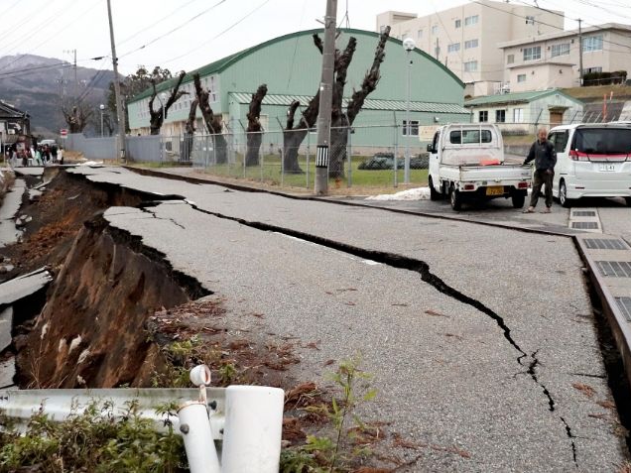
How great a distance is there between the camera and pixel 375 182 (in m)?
25.0

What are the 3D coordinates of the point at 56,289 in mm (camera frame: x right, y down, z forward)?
(-4919, 998, 13149)

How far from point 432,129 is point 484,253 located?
13.0m

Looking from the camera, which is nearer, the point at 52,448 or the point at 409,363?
the point at 52,448

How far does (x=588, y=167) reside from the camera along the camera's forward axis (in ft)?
49.7

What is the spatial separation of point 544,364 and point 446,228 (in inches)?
299

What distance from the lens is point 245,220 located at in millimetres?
13905

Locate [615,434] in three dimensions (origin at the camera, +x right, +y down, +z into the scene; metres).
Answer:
(1.62, 1.07, 3.62)

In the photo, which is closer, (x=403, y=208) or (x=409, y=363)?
(x=409, y=363)

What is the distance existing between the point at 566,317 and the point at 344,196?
584 inches

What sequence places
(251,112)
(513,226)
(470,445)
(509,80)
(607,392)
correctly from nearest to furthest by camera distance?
1. (470,445)
2. (607,392)
3. (513,226)
4. (251,112)
5. (509,80)

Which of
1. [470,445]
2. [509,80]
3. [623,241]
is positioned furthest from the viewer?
[509,80]

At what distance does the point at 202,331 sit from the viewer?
225 inches

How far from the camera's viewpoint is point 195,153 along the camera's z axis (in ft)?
121

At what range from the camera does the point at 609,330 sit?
19.1 feet

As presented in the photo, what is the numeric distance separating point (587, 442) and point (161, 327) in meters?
3.64

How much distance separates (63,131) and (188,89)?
1446 centimetres

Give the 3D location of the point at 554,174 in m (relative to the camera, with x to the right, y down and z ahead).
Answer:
(5.50, -1.44, 15.54)

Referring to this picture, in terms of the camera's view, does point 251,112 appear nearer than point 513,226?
No

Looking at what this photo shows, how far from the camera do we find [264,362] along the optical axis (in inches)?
193

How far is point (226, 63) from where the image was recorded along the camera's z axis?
50.5 meters

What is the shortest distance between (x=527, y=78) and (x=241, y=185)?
2062 inches

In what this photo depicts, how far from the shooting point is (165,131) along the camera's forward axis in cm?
6828
